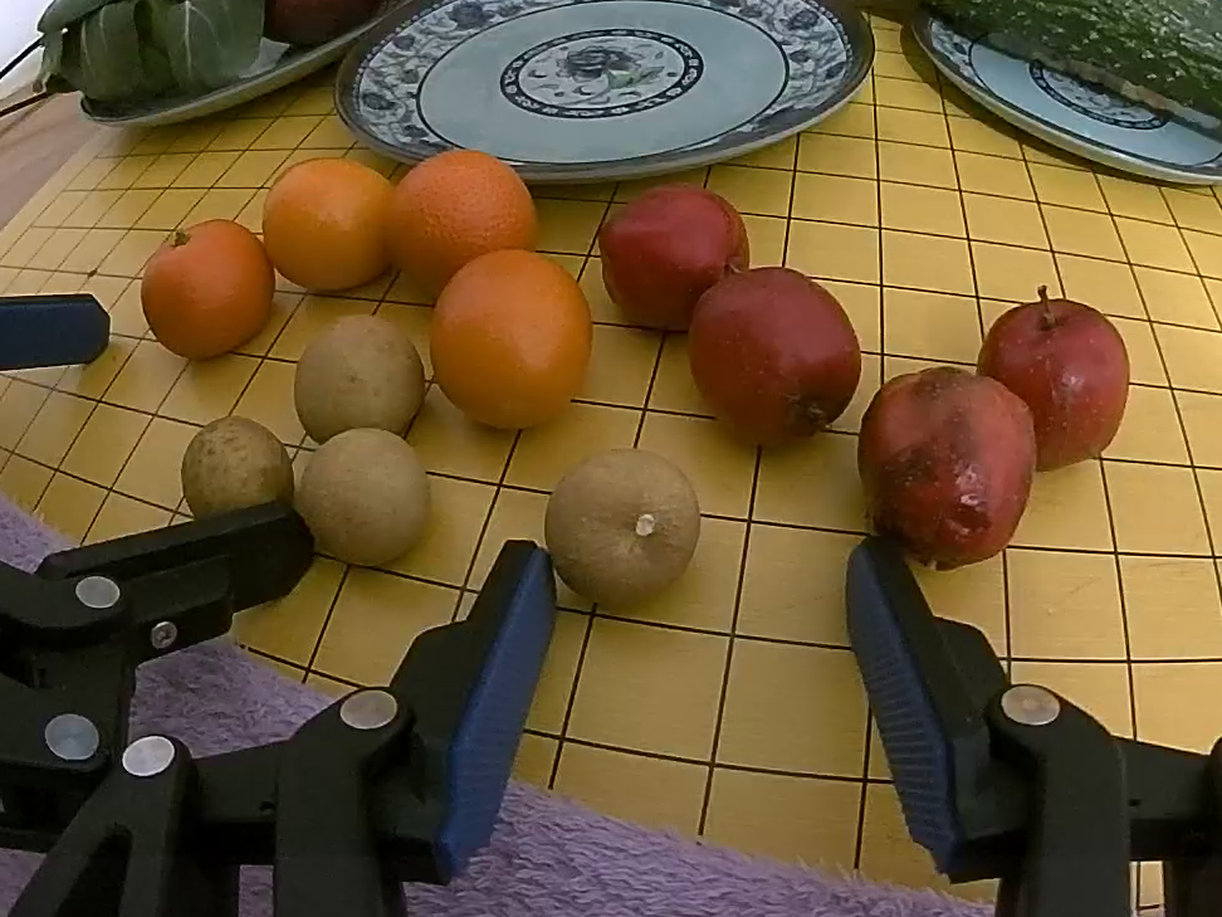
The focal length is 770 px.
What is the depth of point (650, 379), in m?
0.159
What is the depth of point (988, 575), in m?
0.127
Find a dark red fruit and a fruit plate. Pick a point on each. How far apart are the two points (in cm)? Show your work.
Dark red fruit: at (775, 355), depth ≈ 13.1 cm
Fruit plate: at (586, 66), depth ≈ 24.6 cm
Offset across the image ≈ 11.2 cm
Depth offset = 24.6 - 13.1 = 11.5 cm
Straight-line distance = √(offset across the image² + depth offset²) = √(11.2² + 11.5²) = 16.1 cm
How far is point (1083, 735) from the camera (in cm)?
6.7
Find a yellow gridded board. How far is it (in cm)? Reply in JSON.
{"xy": [1201, 583], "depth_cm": 12.3}
